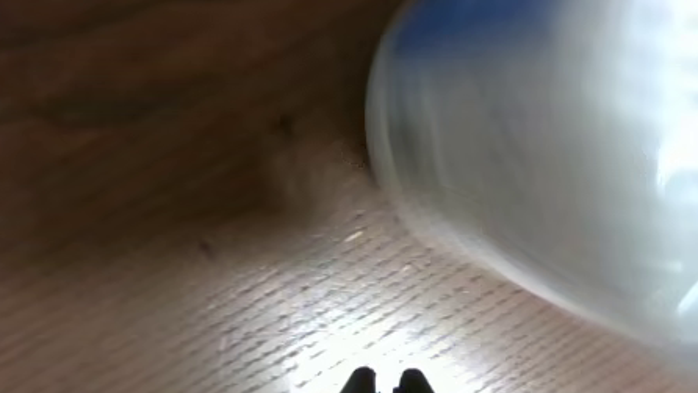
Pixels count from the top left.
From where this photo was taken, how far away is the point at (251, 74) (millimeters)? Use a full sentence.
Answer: The camera is separated from the point at (251, 74) by 130 mm.
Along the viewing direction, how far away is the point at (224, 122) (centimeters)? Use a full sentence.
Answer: From where the picture was taken, the point at (224, 122) is about 13.0 cm away.
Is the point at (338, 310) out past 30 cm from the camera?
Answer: No.
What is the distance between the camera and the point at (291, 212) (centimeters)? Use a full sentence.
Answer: In this image, the depth of the point at (291, 212) is roughly 13.6 cm.
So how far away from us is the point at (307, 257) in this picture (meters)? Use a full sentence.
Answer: The point at (307, 257) is at a depth of 0.139 m.
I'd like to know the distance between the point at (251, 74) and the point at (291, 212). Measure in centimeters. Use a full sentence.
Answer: Measured point to point, the point at (251, 74) and the point at (291, 212) are 3.6 cm apart.
